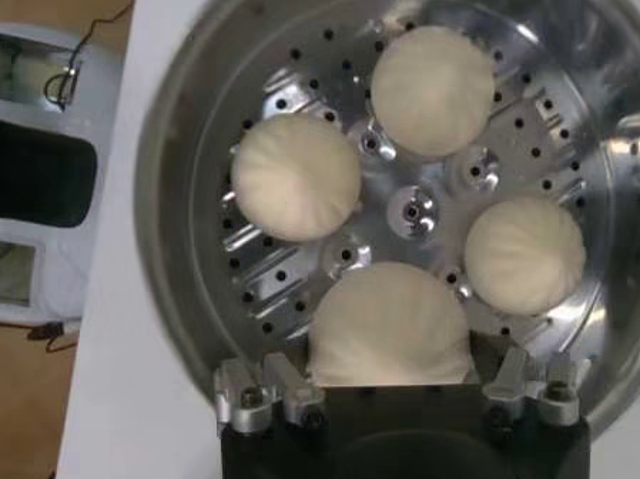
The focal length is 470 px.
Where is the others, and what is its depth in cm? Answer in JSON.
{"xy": [295, 177], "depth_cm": 25.8}
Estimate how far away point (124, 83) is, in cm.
43.5
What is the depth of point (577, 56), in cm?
28.8
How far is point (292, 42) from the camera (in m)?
0.298
